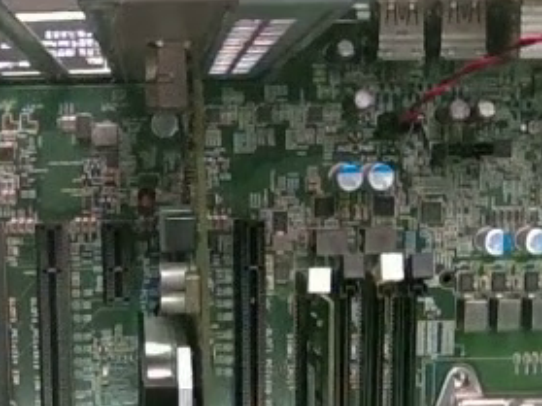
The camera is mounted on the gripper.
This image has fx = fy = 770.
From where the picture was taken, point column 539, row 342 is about 256 mm away.
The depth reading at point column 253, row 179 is 242 mm.
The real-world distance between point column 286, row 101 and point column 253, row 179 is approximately 26 mm.
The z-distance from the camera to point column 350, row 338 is 246 mm.
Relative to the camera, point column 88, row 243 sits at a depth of 234 mm.
